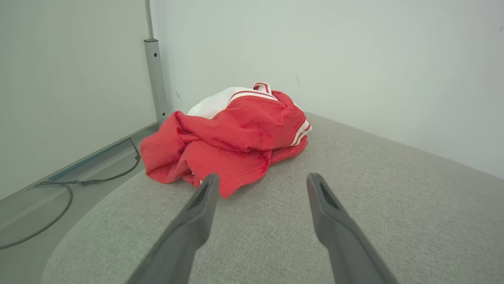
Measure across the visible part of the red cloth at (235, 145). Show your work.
Real span ≈ 21.4 cm
Opposite edges: (146, 168), (310, 127)
Apparent span = √((310 - 146)² + (168 - 127)²) = 169 px
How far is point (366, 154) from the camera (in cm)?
35.9
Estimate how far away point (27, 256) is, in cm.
48.4
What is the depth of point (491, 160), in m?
0.506
